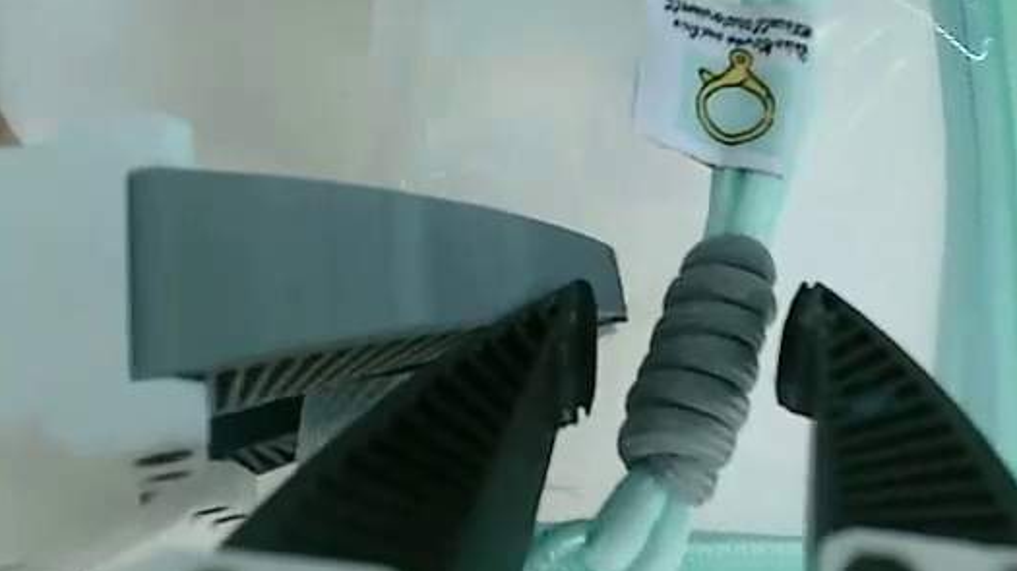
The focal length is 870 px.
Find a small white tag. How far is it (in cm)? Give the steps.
Pixel: (725, 74)
Edges: (641, 61), (812, 101)
Size in the image = √((812 − 641)² + (101 − 61)²) = 176 px
Actual size ≈ 3.0 cm
Distance from the camera = focal length × actual size / size in the image = 870 × 3.0 / 176 = 14.8 cm
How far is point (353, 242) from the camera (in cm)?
10.0
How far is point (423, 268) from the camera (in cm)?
10.7
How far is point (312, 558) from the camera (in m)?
0.080
